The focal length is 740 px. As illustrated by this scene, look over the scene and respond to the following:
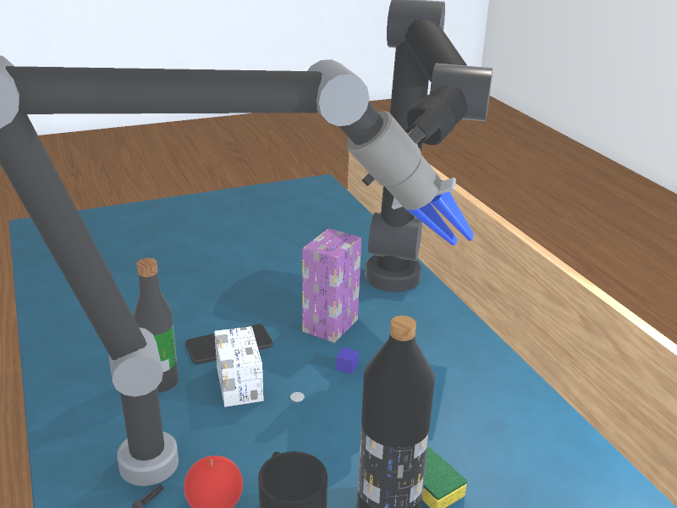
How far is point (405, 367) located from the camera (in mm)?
877

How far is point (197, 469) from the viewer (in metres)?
0.99

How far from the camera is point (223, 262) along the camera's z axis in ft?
5.29

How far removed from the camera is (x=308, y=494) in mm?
991

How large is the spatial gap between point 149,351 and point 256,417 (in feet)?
0.91

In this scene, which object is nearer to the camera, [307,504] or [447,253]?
[307,504]

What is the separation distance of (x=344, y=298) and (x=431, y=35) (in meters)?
0.49

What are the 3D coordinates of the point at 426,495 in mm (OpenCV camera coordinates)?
(122, 336, 1030)

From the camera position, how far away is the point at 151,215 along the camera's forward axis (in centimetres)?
180.7

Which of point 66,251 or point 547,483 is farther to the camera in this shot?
point 547,483

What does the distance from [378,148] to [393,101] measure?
20.53 inches

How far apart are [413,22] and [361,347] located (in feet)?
1.97

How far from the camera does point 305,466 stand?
96.9cm

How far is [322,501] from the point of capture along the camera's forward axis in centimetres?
91.9

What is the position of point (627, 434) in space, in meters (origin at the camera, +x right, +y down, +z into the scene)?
(0.468, 0.292, 1.200)

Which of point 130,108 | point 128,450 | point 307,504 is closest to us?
point 130,108

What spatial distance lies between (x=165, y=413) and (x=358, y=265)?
431 mm

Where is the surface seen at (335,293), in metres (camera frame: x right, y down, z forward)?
(-0.005, 0.070, 1.312)

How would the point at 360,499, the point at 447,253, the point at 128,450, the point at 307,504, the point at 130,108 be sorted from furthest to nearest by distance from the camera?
the point at 447,253
the point at 128,450
the point at 360,499
the point at 307,504
the point at 130,108

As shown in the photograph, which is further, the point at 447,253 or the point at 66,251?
the point at 447,253

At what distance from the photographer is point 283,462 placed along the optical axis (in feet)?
3.17

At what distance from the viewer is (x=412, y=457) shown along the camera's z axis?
3.050 feet

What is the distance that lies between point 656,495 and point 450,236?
1.548ft
